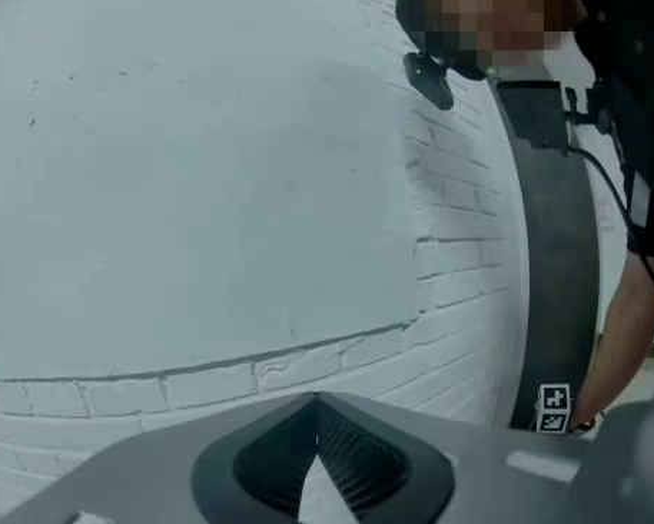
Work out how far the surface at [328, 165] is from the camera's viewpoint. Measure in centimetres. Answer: approximately 29.1 cm
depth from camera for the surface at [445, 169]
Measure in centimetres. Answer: approximately 39.7 cm
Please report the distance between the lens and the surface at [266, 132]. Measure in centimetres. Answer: approximately 26.1 cm
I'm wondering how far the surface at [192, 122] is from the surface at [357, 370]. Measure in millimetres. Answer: approximately 407 mm
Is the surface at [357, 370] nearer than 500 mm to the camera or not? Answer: yes
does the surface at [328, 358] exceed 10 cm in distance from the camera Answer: yes
